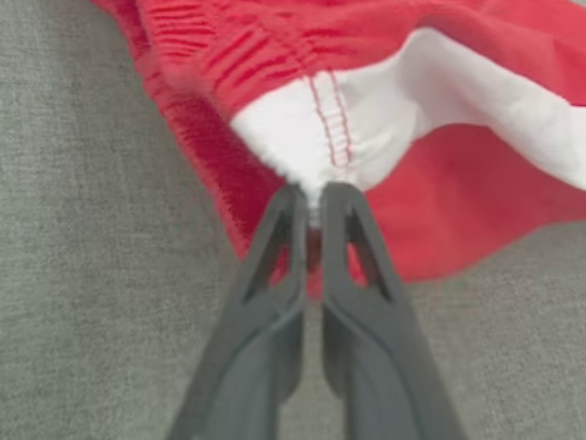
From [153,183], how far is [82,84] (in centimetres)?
3.7

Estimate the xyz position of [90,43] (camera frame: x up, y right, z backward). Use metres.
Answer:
(0.053, -0.061, -0.195)

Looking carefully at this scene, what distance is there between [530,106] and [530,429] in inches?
4.44

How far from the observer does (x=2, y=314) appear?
0.155 m

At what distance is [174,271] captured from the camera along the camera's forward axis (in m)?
0.177

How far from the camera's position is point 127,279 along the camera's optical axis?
0.559 ft

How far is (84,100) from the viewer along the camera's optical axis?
185 millimetres

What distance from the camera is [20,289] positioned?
0.159m

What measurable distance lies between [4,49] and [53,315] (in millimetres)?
78

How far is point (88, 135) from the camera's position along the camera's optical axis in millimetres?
181

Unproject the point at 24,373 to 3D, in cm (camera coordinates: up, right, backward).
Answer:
(-3.4, -6.0, -15.3)

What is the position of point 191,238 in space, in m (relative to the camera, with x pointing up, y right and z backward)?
(-0.005, -0.027, -0.182)

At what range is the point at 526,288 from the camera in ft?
0.758

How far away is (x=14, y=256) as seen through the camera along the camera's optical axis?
0.161 meters

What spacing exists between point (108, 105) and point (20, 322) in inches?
2.56

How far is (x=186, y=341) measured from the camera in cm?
17.1
